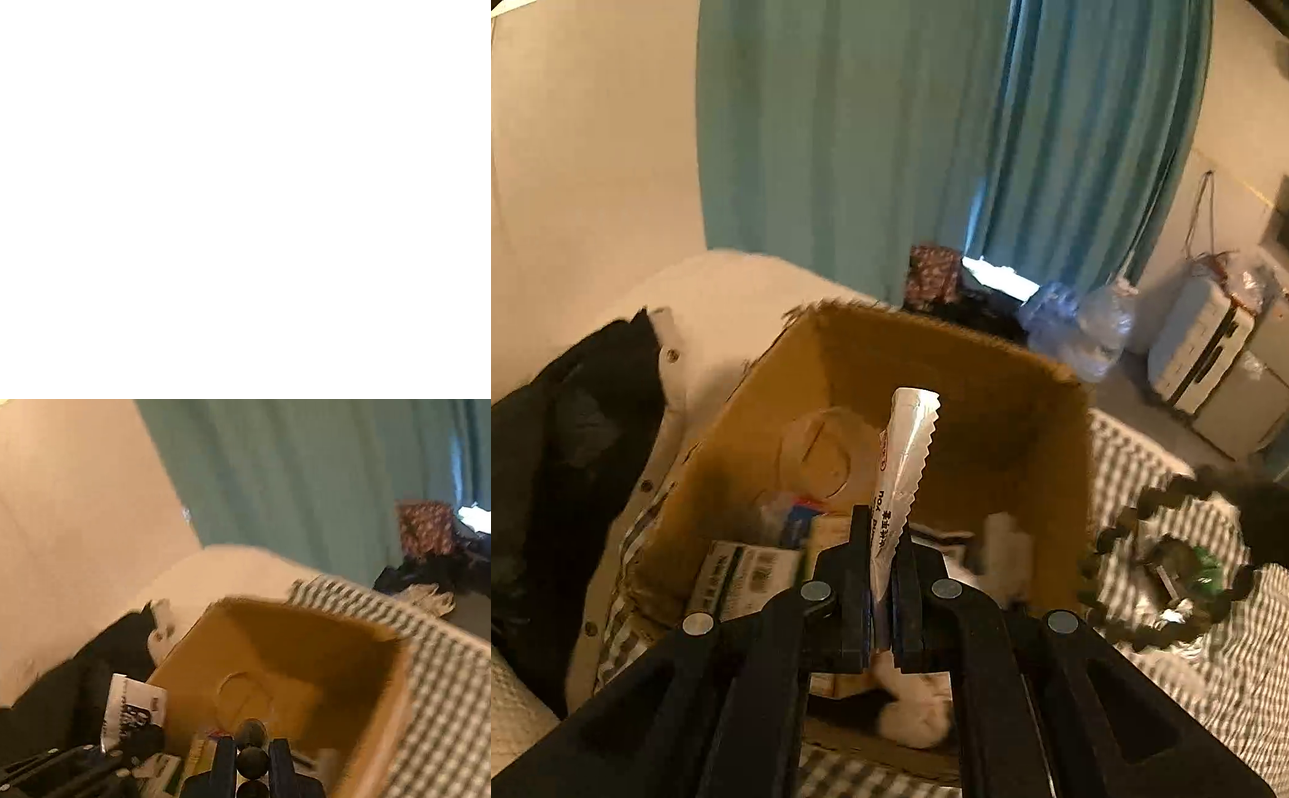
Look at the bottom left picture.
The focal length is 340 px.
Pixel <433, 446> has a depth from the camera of 1.400 m.
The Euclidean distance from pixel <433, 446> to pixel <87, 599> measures 1.643 m.
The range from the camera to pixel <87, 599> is 0.651 m.
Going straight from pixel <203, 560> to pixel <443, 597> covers 0.939 m.
